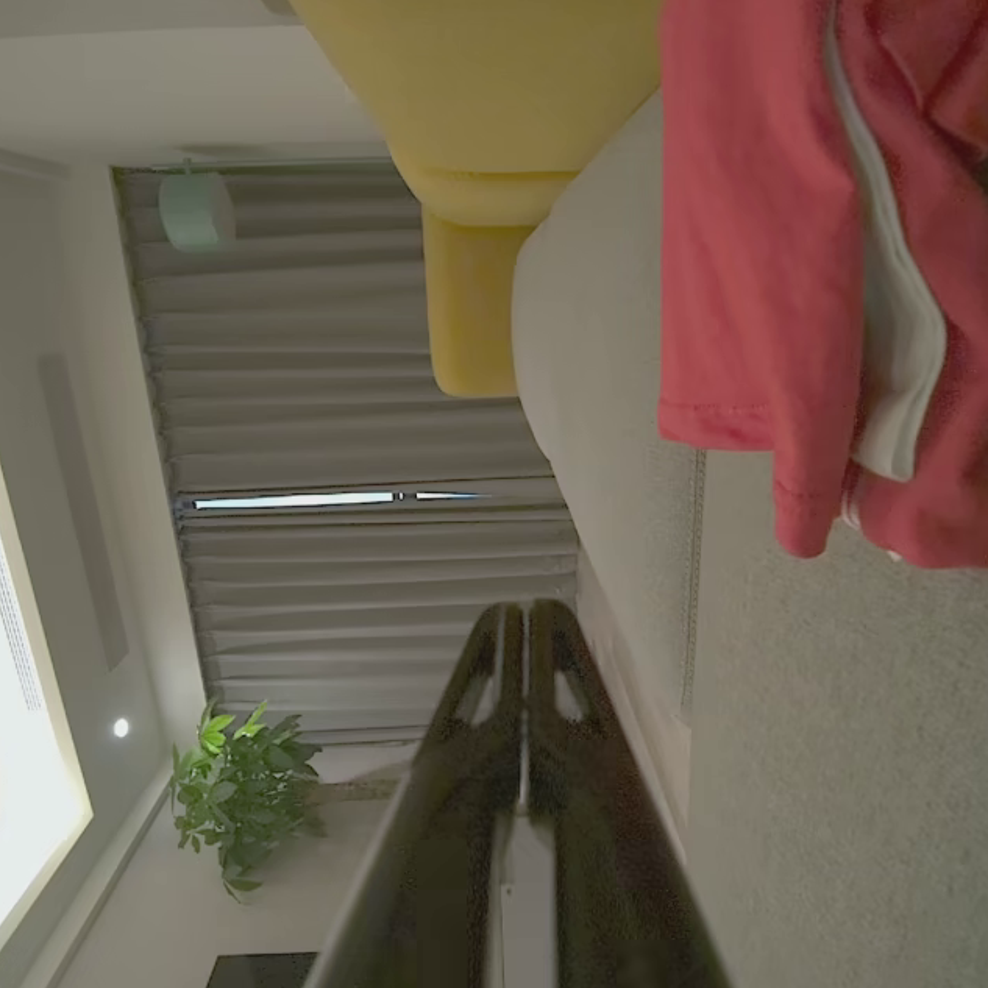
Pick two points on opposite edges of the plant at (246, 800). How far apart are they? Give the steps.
Real size ≈ 59.0 cm
Opposite edges: (173, 806), (308, 796)
Size in the image = √((308 − 173)² + (806 − 796)²) = 135 px
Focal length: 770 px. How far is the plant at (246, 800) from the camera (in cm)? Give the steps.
Depth = focal length × real size / size in the image = 770 × 59.0 / 135 = 336.5 cm
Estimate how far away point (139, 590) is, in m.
3.911
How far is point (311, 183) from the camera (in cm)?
336.9
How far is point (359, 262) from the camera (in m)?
3.486
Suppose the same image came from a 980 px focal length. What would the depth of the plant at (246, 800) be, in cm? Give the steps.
Depth = focal length × real size / size in the image = 980 × 59.0 / 135 = 428.3 cm
